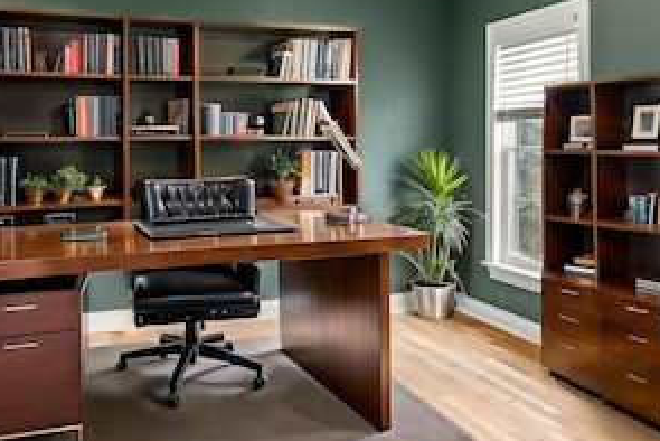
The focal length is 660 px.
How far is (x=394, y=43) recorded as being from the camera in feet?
16.0

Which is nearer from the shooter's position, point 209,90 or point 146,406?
point 146,406

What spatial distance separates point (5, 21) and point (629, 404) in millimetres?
3924

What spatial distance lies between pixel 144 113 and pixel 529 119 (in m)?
2.51

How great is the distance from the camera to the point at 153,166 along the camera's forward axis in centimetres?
429

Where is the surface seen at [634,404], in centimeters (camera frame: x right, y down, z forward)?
(130, 77, 312)

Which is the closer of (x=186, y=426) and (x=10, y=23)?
(x=186, y=426)

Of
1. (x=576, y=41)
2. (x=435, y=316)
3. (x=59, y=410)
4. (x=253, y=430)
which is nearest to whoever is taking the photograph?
(x=59, y=410)

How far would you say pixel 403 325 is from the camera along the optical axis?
15.0ft

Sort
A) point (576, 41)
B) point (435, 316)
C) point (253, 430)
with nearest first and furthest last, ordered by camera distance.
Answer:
point (253, 430) → point (576, 41) → point (435, 316)

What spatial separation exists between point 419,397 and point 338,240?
110 centimetres

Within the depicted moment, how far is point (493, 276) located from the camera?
182 inches

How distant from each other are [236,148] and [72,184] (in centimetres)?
113

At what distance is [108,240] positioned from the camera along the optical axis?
252 centimetres

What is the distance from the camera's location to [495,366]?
3806mm

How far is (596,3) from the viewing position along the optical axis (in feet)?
11.9

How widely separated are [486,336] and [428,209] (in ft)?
3.12

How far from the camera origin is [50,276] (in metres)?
2.33

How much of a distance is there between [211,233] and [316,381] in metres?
1.17

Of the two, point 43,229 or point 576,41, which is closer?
point 43,229

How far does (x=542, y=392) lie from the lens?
344 centimetres

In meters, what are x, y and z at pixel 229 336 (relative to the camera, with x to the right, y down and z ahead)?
(-0.64, 0.70, 4.20)

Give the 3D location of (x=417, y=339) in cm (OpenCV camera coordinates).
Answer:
(52, 71, 428)
